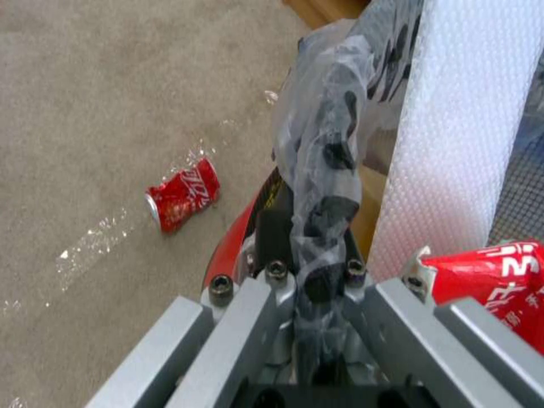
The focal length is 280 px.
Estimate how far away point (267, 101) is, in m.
0.666
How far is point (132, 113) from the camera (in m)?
0.549
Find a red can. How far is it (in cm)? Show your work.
Location: (183, 194)
Opposite edges: (153, 214), (217, 178)
Size in pixels = sqrt((217 - 153)**2 + (214 - 178)**2) = 73 px
Physical size ~ 11.9 cm
Depth = focal length * physical size / size in pixels = 280 * 11.9 / 73 = 45.6 cm
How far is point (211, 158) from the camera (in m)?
0.566
